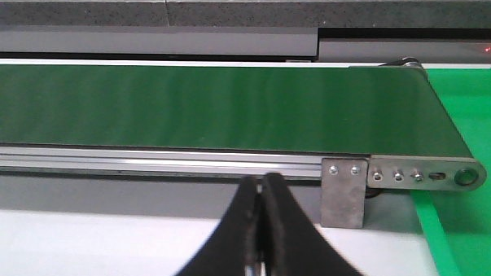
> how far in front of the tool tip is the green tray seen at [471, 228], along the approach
168 mm.
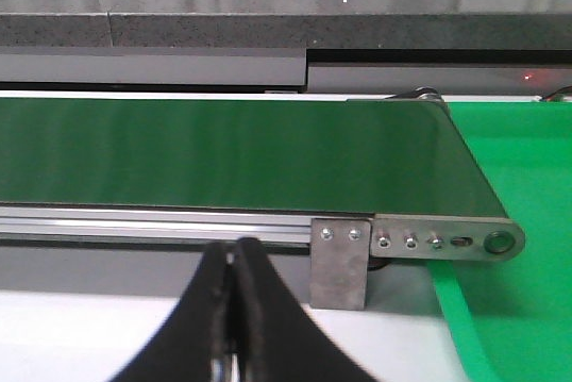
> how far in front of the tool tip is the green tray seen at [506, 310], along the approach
169 mm.
